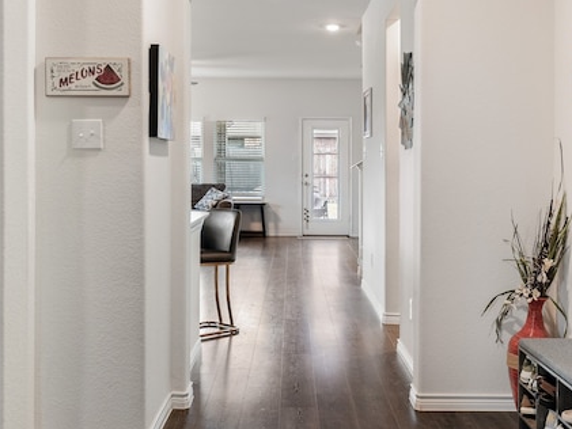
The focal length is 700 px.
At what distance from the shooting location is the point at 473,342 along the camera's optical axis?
10.5ft

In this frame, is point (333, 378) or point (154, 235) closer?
point (154, 235)

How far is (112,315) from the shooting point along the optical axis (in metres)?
2.70

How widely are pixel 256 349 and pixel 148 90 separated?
2.13m

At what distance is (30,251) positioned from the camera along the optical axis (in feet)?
8.64

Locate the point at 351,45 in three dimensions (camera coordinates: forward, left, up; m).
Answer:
(8.06, -0.76, 1.97)

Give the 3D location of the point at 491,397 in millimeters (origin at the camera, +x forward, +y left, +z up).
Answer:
(3222, -948, -844)

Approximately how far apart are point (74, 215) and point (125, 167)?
0.27 metres

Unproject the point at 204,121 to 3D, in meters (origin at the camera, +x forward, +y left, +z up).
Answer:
(11.16, 1.30, 1.49)

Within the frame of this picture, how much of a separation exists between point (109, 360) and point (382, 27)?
136 inches

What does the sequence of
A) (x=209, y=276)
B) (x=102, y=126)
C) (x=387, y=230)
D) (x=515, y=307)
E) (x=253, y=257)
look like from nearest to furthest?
(x=102, y=126) < (x=515, y=307) < (x=387, y=230) < (x=209, y=276) < (x=253, y=257)

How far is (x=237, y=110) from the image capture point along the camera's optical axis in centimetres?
1116

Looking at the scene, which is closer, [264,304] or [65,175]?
[65,175]

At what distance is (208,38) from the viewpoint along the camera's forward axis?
25.4 feet

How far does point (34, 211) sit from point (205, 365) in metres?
1.68

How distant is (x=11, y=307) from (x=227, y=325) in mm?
3573

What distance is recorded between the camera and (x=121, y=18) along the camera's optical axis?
2.65 m

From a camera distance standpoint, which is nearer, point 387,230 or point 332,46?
point 387,230

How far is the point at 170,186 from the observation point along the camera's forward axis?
3.22 m

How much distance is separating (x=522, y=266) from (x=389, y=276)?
2.00 m

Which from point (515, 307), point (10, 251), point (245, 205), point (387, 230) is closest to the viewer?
point (10, 251)

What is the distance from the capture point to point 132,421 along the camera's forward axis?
2726mm

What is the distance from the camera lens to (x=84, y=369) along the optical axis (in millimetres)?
2714
